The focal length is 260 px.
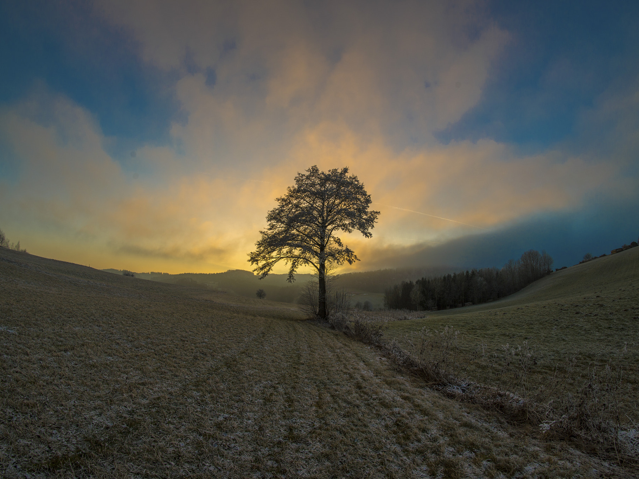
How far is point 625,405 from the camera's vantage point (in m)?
6.93

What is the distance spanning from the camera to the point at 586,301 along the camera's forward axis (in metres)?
23.1

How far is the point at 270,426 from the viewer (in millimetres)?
4791

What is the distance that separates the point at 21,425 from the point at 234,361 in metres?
4.88

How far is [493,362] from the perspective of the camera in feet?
35.7

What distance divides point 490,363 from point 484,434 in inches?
279

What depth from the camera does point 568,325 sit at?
17317mm

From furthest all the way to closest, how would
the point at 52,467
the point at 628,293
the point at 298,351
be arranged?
the point at 628,293
the point at 298,351
the point at 52,467

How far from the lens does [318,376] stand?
7584 millimetres

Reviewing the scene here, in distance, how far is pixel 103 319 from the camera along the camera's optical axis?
11.0 meters

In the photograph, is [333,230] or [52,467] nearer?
[52,467]

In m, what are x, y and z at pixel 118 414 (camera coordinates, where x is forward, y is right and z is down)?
(4.69, -3.61, 3.15)

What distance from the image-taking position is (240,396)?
5.85m

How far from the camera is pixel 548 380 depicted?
29.0ft

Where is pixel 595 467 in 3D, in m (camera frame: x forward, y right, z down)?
(3.85, 4.27, 3.52)

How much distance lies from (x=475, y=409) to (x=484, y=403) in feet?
1.15

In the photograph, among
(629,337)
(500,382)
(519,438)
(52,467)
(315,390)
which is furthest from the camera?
(629,337)

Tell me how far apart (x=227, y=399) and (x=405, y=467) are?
149 inches

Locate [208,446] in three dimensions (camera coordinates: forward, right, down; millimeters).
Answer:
(4029, -1727, 3237)

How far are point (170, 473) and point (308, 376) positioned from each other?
4.59m

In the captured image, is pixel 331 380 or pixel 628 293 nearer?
pixel 331 380

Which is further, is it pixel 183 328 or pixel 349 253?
pixel 349 253

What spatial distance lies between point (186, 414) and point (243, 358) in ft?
12.7
